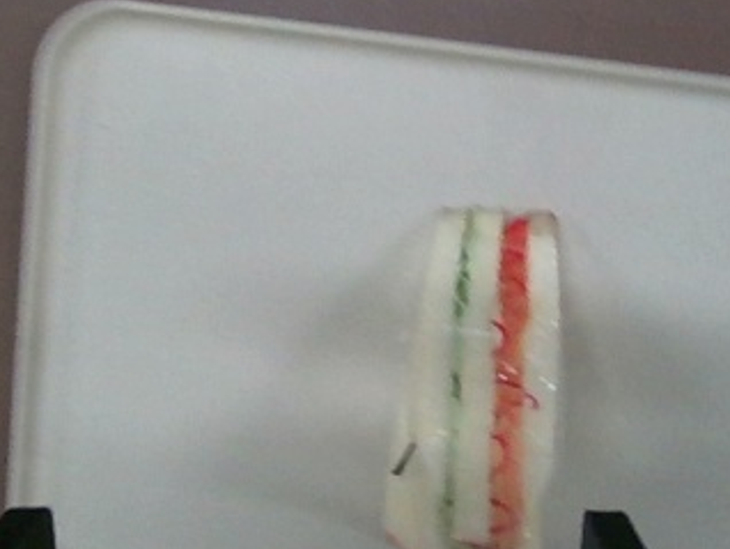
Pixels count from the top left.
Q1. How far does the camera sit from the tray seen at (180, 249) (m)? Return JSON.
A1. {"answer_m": 0.377}

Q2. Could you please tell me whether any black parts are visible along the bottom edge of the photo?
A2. Yes, there are.

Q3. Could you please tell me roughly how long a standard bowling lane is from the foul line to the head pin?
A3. It is about 18.3 metres, or 60 feet, from the foul line to the head pin.

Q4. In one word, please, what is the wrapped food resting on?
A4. Tray

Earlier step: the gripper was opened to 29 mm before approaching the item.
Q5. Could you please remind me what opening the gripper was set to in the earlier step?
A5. The gripper was opened to 29 mm.

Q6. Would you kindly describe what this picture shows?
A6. A layered sandwich in clear wrapping, with green and reddish-orange fillings, rests on a white tray between two black gripper tips at the bottom of the view.

